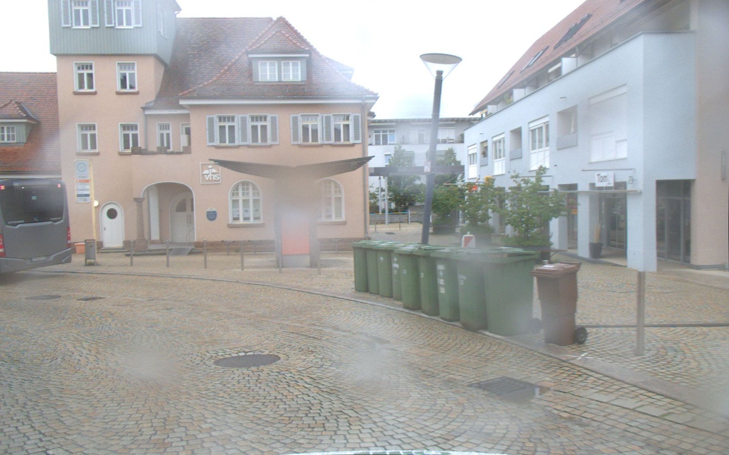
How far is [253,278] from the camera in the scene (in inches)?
674

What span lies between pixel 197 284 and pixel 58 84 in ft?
66.4

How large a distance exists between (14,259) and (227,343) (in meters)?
12.8

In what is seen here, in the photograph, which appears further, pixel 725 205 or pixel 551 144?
pixel 551 144

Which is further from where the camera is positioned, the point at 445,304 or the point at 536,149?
the point at 536,149

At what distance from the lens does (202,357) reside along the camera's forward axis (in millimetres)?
7643

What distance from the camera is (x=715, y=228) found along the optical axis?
20.0 meters

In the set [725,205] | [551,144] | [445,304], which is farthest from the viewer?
[551,144]

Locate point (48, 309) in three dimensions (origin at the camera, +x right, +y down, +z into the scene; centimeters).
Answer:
(-702, 179, 1335)

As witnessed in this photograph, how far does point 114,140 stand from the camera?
105 ft

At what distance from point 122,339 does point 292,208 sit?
1078cm

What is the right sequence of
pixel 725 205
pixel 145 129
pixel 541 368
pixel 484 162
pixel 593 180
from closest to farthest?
pixel 541 368
pixel 725 205
pixel 593 180
pixel 145 129
pixel 484 162

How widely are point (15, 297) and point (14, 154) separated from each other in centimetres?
2057

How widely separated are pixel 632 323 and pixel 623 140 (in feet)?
46.8

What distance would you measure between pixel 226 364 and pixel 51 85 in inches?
1405

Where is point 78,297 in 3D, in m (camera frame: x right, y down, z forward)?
(-7.37, 1.78, 15.49)

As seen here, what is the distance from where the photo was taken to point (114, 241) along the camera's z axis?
3223cm

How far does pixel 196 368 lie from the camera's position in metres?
7.07

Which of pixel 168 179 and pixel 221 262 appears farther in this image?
pixel 168 179

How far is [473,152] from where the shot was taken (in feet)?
155

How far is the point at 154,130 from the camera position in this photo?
105 ft

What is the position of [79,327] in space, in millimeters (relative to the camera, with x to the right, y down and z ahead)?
(-5093, 1725, 10721)

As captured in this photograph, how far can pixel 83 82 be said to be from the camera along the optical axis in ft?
104
